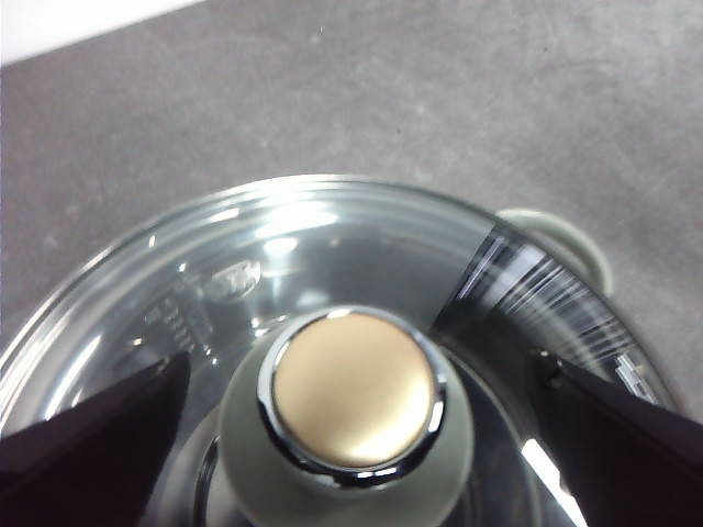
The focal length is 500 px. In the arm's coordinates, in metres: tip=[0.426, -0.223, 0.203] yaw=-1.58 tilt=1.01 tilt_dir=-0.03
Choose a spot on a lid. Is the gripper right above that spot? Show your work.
Lid: pixel (211, 279)
Where the gripper would land: (359, 364)
Offset right in the picture ≈ -0.063 m
Offset up in the picture ≈ 0.069 m
Picture right, in the arm's axes = (cos(yaw), sin(yaw)) = (cos(-1.58), sin(-1.58)) = (-0.009, -1.000)
Picture up, in the arm's axes = (-sin(yaw), cos(yaw)) = (1.000, -0.009)
Move = offset right * picture right + offset up * picture up = -0.063 * (-0.009, -1.000) + 0.069 * (1.000, -0.009) = (0.070, 0.062) m
Target = tip + move = (0.426, -0.223) + (0.070, 0.062) = (0.496, -0.161) m
Length of the move = sqrt(0.070^2 + 0.062^2) = 0.094 m
Lined up (within 0.02 m)? 0.094 >= 0.02, so no
